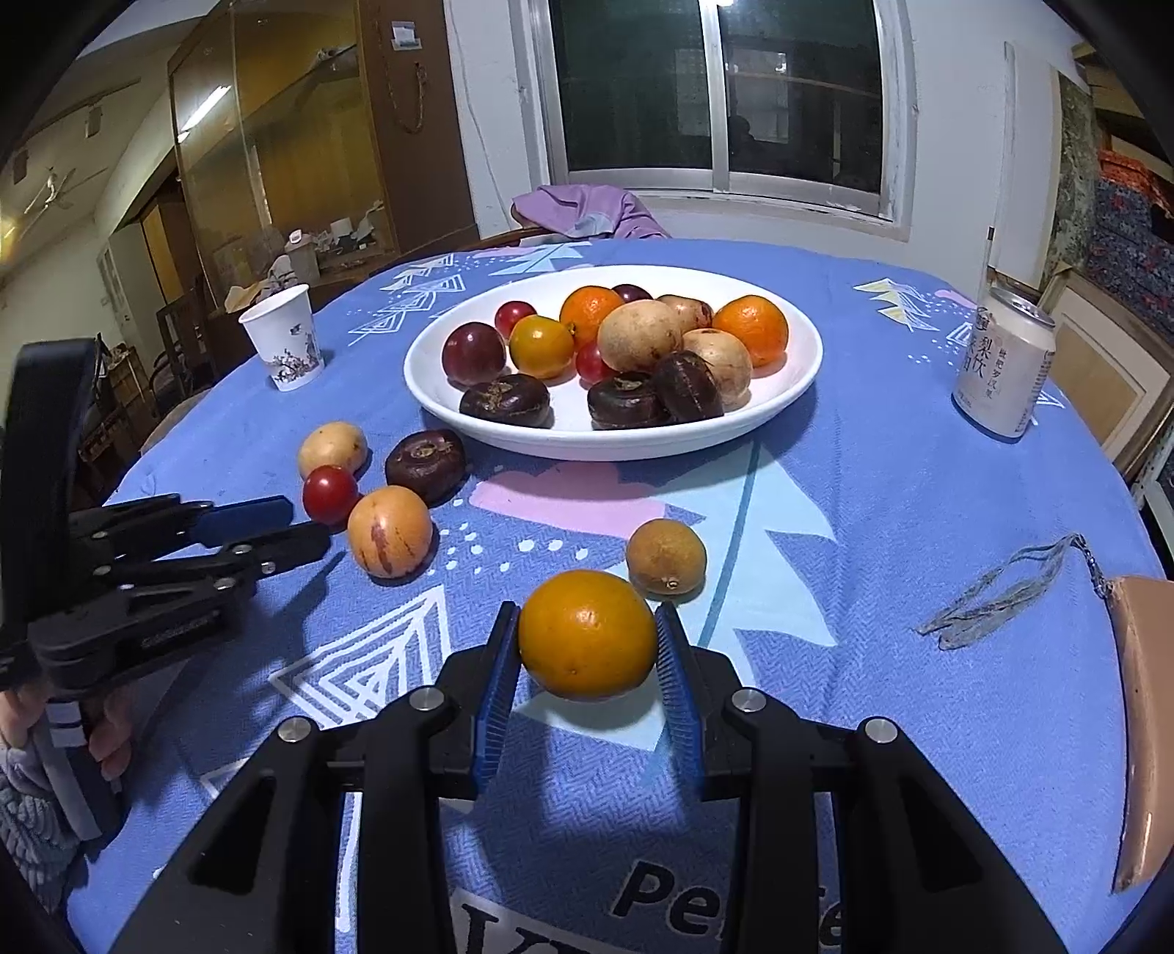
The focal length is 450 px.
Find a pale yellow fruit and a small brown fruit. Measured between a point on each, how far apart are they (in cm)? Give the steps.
Pale yellow fruit: pixel (332, 448), depth: about 21.3 cm
Small brown fruit: pixel (666, 555), depth: about 15.0 cm
Difference in the image plane: about 16.9 cm
Depth difference = 21.3 - 15.0 = 6.3 cm
Total distance = sqrt(difference in the image plane^2 + depth difference^2) = sqrt(16.9^2 + 6.3^2) = 18.0 cm
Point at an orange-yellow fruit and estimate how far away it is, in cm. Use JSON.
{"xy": [389, 533], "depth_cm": 16.5}
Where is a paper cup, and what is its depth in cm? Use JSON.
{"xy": [285, 346], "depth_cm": 31.1}
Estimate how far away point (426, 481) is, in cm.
19.9
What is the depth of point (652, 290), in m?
0.34
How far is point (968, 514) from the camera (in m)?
0.17
